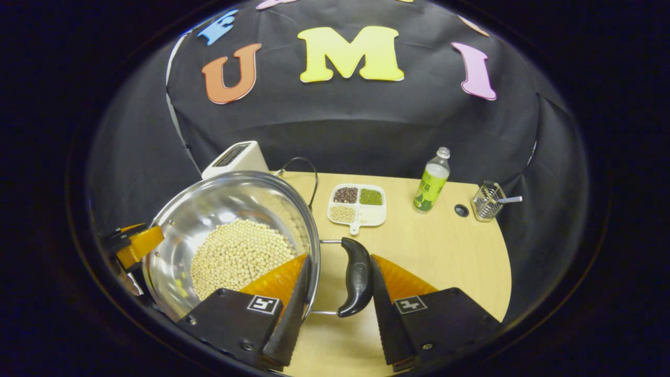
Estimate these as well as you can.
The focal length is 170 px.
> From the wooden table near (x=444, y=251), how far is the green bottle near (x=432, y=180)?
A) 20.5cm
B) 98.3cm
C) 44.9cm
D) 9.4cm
A
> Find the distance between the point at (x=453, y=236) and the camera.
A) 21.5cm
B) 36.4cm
B
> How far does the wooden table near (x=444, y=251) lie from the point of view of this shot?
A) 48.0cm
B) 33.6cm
B
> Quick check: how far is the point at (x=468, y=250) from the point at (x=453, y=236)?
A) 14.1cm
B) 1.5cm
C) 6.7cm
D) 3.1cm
C
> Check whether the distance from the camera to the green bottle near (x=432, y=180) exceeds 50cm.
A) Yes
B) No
B
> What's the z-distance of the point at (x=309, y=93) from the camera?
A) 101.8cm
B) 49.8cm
B
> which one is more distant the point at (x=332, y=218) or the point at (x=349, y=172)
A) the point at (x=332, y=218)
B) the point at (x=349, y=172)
B
